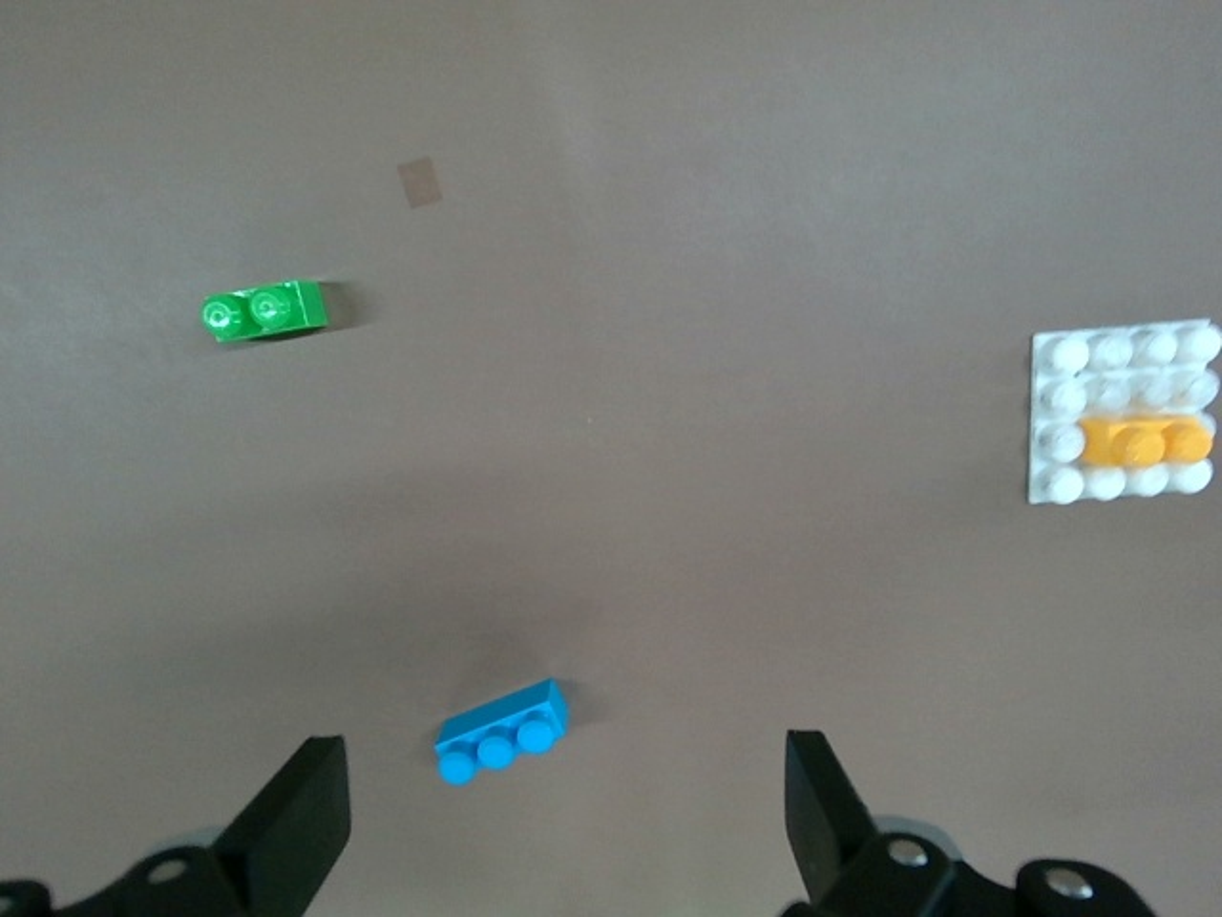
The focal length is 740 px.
### In the real world, how wide is the blue brick at (501, 730)? Answer in a sentence.
To grasp the blue brick at (501, 730), the gripper must open about 5.0 cm.

### Where along the depth axis is the yellow block at (1146, 440), counting from the camera? Answer in a sentence.
The yellow block at (1146, 440) lies at roughly 49.4 cm from the camera.

### How far is the blue brick at (501, 730) from me, looking through this camera? Answer in a sentence.
From the lens, the blue brick at (501, 730) is about 54.9 cm away.

### how long is the thing, the blue brick at (501, 730)
Answer in a sentence.
The estimate for the length of the blue brick at (501, 730) is 10.2 cm.

